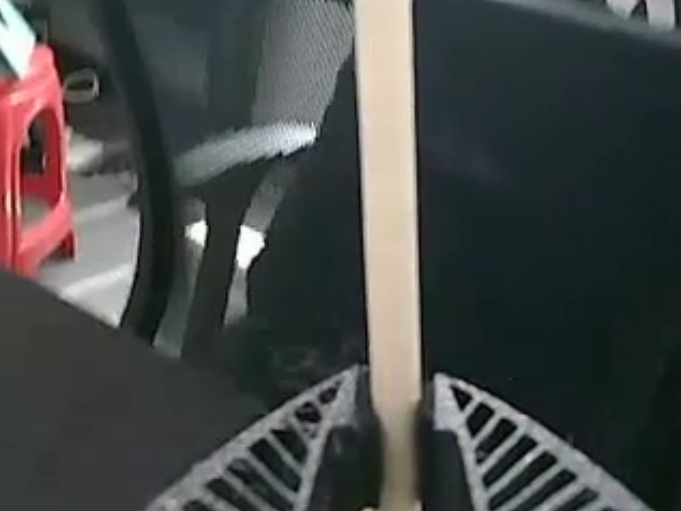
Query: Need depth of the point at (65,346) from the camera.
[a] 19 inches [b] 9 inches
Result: a
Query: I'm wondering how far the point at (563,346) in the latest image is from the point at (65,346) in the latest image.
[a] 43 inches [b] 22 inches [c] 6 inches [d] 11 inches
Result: d
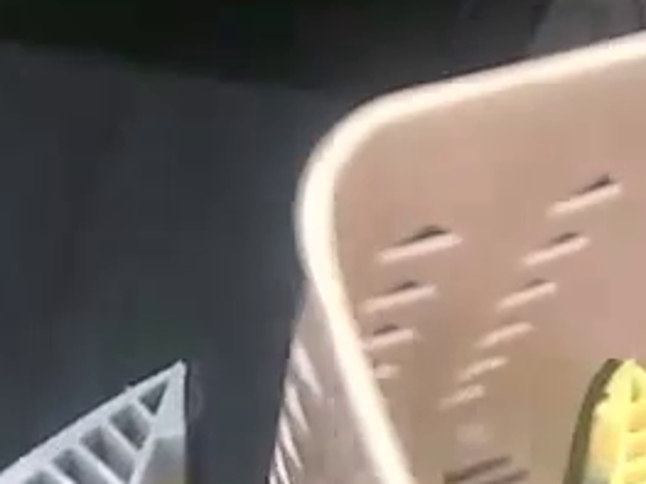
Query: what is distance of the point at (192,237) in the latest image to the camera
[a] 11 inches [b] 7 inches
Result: a
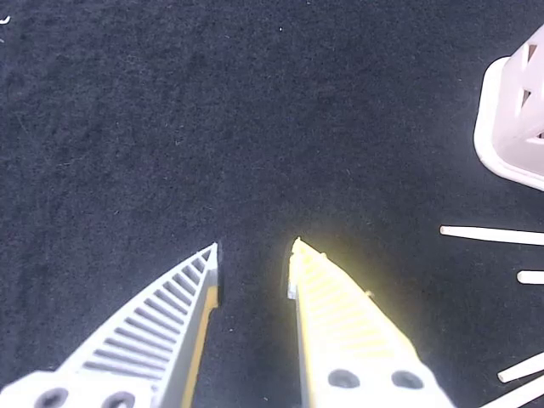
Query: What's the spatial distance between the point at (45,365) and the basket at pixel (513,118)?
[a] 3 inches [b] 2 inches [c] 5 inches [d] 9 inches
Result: d
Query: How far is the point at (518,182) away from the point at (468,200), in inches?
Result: 1 inch
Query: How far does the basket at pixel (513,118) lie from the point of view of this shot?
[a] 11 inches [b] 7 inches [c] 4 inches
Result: b
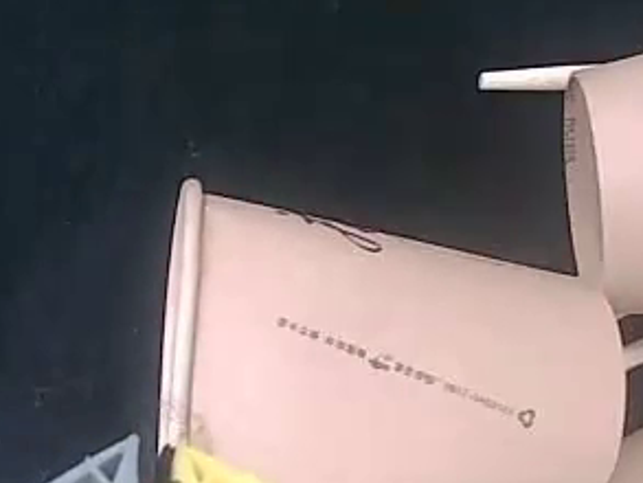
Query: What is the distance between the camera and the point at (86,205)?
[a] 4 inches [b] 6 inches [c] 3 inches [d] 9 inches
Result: d
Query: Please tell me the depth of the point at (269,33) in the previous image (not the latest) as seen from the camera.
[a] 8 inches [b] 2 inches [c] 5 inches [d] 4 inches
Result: a
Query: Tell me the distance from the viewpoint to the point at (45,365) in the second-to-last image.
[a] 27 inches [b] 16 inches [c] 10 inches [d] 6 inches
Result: d
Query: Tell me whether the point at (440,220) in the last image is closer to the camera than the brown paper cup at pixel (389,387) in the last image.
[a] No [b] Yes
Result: a
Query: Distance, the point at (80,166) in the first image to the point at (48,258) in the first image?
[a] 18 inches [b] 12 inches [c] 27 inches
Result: b
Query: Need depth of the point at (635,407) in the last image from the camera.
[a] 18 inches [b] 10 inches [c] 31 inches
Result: b
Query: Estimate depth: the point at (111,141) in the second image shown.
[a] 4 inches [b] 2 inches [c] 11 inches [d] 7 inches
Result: c
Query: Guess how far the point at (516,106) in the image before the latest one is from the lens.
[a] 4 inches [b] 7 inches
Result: b
